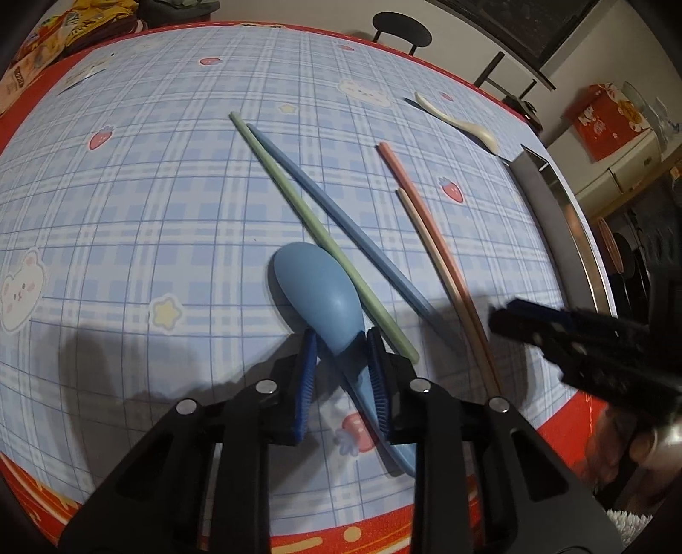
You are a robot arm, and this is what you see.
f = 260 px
Operator: What distance separates the spot at pixel (345, 164) from the camera in millimetres? Use a full sentence.
Robot: The distance between the lens and the spot at pixel (345, 164) is 186 millimeters.
Operator: Of the spot at pixel (309, 96) and the spot at pixel (552, 331), which has the smaller depth? Use a full sentence.
Robot: Looking at the spot at pixel (309, 96) and the spot at pixel (552, 331), what sits nearer the lens is the spot at pixel (552, 331).
Operator: What's the camera's distance to the spot at pixel (543, 160) in millimetres? Use a full sentence.
Robot: The camera sees the spot at pixel (543, 160) at a depth of 290 millimeters.
Operator: Give me the direct distance from the spot at pixel (552, 331) to the spot at pixel (177, 272). (in millimetres) Use a full sentence.
Robot: The distance separating the spot at pixel (552, 331) and the spot at pixel (177, 272) is roughly 207 millimeters.
Operator: What's the depth to the spot at pixel (177, 272) in millimetres? Use a full sentence.
Robot: Along the camera's viewing axis, the spot at pixel (177, 272) is 120 millimeters out.
Operator: What's the range from the camera to the spot at pixel (377, 88) in millimetres? Answer in a sentence.
Robot: The distance from the camera to the spot at pixel (377, 88) comes out to 263 millimeters.
Operator: quick q: the spot at pixel (215, 201) under 200 millimeters from the cam?
Robot: Yes
